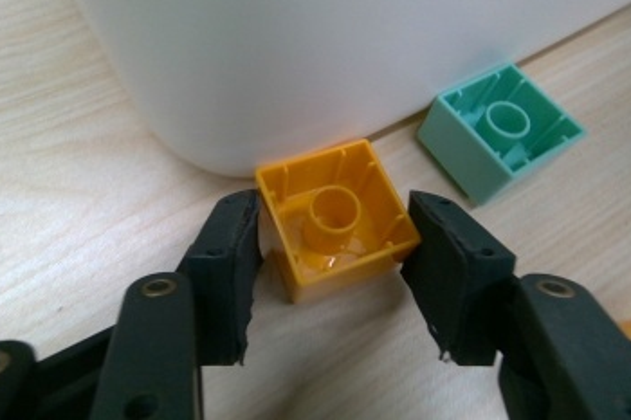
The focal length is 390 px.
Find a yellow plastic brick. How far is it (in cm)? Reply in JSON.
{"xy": [345, 233], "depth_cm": 8.5}
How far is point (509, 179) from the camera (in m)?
0.10
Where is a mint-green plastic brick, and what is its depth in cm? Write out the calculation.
Pixel: (496, 128)
Opposite edges: (441, 163), (543, 95)
Span in the image = sqrt((543 - 441)^2 + (163 - 95)^2) = 123 px
Real span: about 3.6 cm
Depth = focal length * real span / span in the image = 390 * 3.6 / 123 = 11.4 cm
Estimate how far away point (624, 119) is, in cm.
14.6
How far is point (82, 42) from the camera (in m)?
0.14
